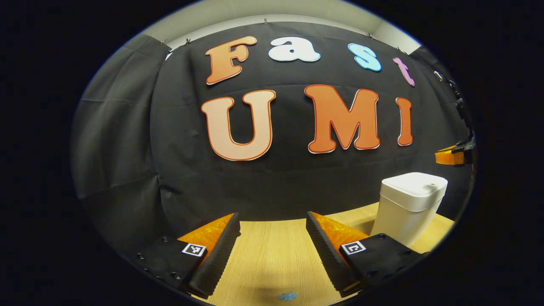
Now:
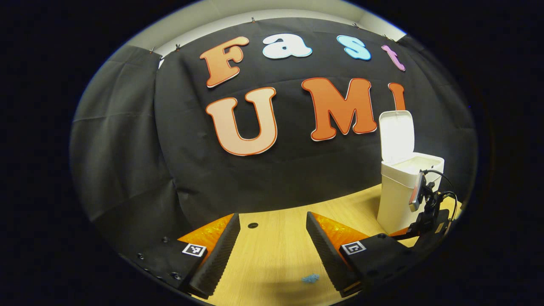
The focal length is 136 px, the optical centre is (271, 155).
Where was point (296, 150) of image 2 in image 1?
[289, 160]
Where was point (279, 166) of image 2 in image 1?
[269, 176]
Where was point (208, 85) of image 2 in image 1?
[208, 82]
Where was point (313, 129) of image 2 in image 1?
[311, 140]
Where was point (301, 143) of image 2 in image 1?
[297, 154]
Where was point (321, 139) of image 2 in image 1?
[318, 152]
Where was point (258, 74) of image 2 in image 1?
[260, 75]
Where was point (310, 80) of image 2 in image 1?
[315, 86]
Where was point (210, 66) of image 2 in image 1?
[213, 62]
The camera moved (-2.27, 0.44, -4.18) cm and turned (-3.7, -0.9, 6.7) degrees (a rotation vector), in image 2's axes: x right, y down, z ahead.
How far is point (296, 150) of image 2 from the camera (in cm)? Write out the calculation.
Same point in image 1: (289, 160)
Lens distortion: small
Corrected for the turn = (289, 160) rotated by (3.7, 0.9, -6.7) degrees = (291, 149)
Shift in x = 291 − 296 = -5 px, too small to triangulate
Depth ≈ 53.2 cm
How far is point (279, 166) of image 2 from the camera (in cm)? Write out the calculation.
Same point in image 1: (269, 176)
Lens distortion: small
Corrected for the turn = (269, 176) rotated by (3.7, 0.9, -6.7) degrees = (273, 167)
Shift in x = 273 − 279 = -6 px, too small to triangulate
Depth ≈ 55.1 cm
